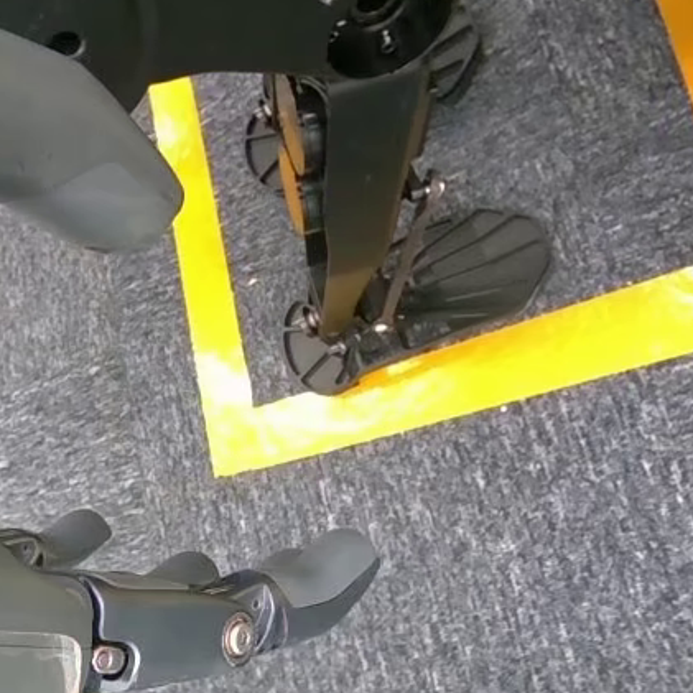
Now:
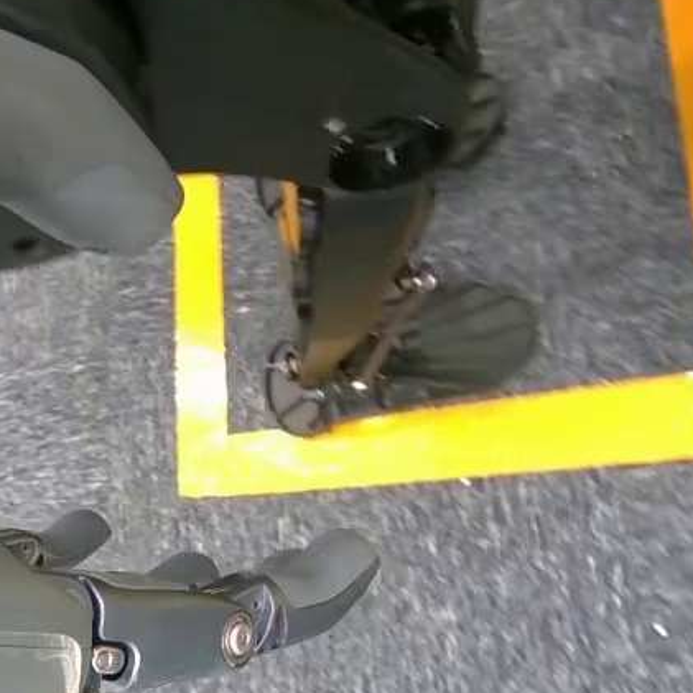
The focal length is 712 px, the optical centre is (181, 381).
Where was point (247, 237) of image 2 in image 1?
[245, 210]
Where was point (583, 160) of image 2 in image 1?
[569, 71]
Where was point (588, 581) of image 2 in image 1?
[646, 485]
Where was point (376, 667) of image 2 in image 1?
[442, 612]
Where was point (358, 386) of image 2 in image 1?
[379, 328]
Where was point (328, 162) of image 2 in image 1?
[325, 48]
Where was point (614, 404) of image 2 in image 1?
[643, 303]
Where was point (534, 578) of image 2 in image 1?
[590, 493]
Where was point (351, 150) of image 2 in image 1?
[348, 35]
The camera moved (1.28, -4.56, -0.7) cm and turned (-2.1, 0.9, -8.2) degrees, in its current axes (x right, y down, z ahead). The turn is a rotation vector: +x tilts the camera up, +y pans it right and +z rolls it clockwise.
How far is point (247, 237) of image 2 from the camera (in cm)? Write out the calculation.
Same point in image 1: (245, 210)
Lens distortion: small
Corrected for the turn = (245, 210) rotated by (2.1, -0.9, 8.2) degrees = (260, 193)
Disparity in y = 193 - 237 = -44 px
Pixels from centre = 193 - 381 = -188 px
Depth = (focal length * move down - pixels from centre * move ahead) / disparity = (712 * (-4.56) - (-188) * (-0.7)) / (-44) = (-3246.72 - 131.6) / (-44) = -3378.32 / (-44) = 76.8 cm
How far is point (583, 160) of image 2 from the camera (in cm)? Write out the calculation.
Same point in image 1: (569, 71)
Lens distortion: small
Corrected for the turn = (569, 71) rotated by (2.1, -0.9, 8.2) degrees = (603, 101)
Disparity in y = 101 - 160 = -59 px
Pixels from centre = 101 - 381 = -280 px
Depth = (focal length * move down - pixels from centre * move ahead) / disparity = (712 * (-4.56) - (-280) * (-0.7)) / (-59) = (-3246.72 - 196) / (-59) = -3442.72 / (-59) = 58.4 cm
